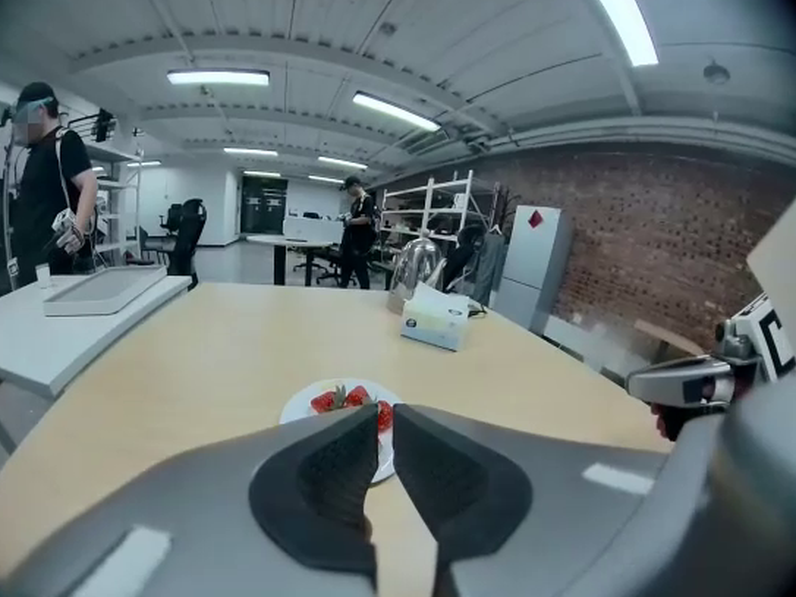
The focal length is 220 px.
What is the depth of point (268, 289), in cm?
63.7
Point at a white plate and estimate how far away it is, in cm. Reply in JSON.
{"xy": [298, 407], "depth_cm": 23.8}
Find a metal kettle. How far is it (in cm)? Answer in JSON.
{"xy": [418, 260], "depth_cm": 57.5}
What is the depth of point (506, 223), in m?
2.681
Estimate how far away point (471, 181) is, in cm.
269.0
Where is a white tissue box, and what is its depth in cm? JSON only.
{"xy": [434, 319], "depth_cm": 43.9}
